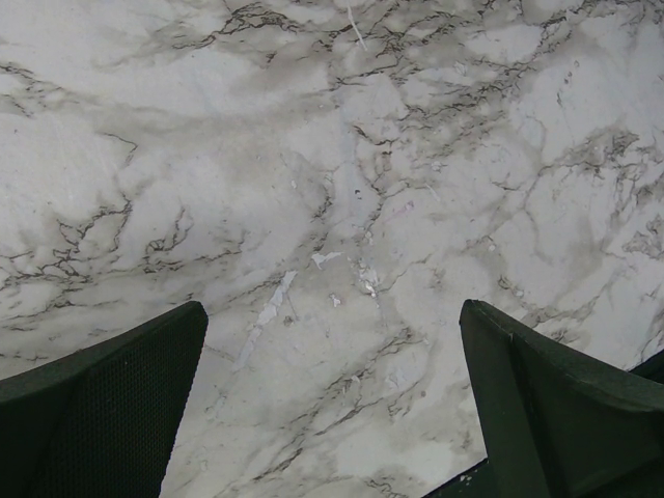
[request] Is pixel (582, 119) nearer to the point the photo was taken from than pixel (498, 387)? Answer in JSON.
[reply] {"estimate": false}
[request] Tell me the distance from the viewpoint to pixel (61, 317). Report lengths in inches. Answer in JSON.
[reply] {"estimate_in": 8.0}
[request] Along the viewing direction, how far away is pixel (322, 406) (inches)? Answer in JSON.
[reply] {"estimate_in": 10.3}
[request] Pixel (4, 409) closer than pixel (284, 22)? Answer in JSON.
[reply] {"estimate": true}
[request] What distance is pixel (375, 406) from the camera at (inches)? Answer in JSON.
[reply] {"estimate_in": 10.9}
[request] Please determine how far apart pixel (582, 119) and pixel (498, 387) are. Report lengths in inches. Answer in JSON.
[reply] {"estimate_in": 12.5}
